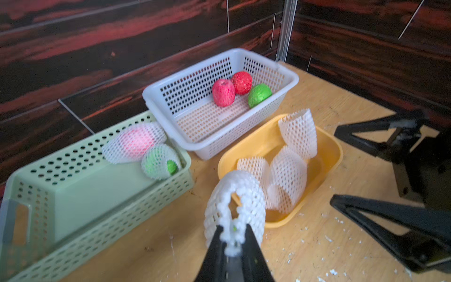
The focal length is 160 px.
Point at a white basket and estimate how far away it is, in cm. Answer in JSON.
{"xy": [204, 126], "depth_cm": 45.6}
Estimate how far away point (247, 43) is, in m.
0.560
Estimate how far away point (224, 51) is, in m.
0.512
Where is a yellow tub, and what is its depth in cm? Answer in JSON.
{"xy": [263, 143], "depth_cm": 39.9}
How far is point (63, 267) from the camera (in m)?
0.246
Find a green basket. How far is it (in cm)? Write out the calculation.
Pixel: (85, 199)
Opposite edges: (50, 154), (112, 243)
Size in the image = sqrt((112 - 50)^2 + (243 - 154)^2) = 108 px
True size: about 21.5 cm
Depth = focal length * true size / size in the image = 160 * 21.5 / 108 = 31.9 cm
